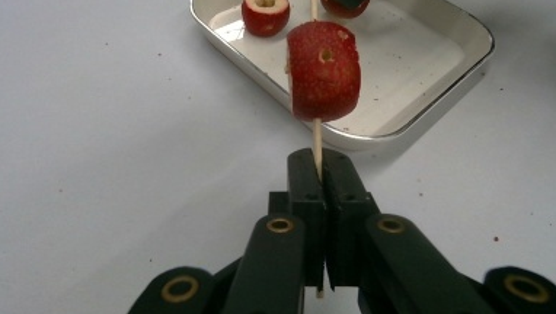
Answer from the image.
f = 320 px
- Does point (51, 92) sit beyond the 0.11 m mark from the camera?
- yes
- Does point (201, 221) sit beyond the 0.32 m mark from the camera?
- no
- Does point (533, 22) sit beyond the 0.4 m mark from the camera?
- no
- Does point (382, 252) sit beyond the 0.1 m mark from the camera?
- no
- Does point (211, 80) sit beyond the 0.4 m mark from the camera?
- no
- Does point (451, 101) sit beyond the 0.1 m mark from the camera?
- yes
